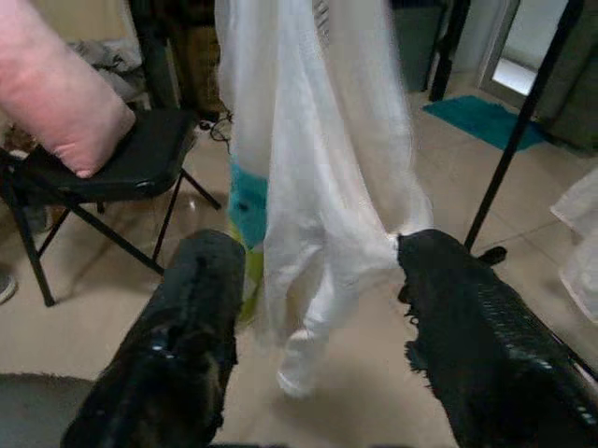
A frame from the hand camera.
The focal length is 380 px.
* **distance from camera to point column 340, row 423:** 0.796 m
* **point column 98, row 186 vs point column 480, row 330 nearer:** Point column 480, row 330
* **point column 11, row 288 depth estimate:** 1.060 m
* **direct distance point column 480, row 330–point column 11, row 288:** 1.316 m
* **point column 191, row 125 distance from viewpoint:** 0.979 m
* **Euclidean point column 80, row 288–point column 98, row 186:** 0.426 m
